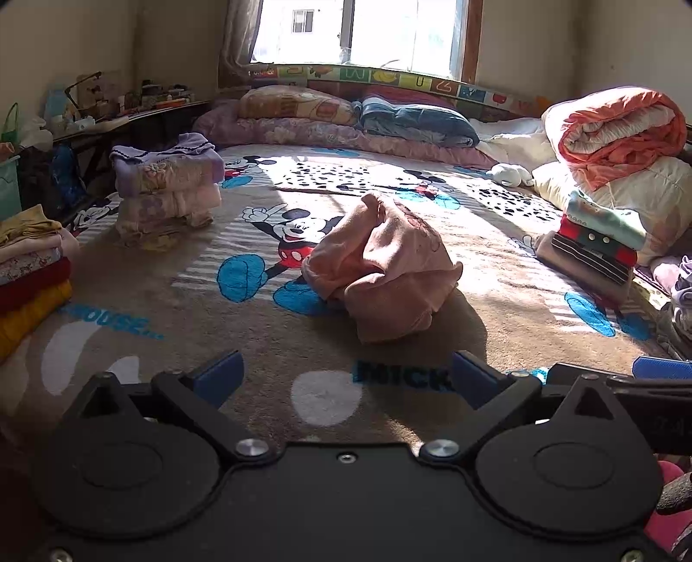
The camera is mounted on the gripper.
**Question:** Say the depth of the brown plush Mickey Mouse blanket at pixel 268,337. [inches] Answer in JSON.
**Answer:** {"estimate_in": 14.5}

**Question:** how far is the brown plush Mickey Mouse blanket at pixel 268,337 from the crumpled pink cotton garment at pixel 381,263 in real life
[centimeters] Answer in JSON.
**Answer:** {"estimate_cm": 15.6}

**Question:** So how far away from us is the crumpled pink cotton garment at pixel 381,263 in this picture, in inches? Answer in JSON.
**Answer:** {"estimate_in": 13.5}

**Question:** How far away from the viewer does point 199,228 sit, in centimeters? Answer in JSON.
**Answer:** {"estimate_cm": 59.8}

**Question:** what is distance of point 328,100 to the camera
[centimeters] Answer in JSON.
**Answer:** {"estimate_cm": 138.7}

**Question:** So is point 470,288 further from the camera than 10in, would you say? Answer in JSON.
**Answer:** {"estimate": true}

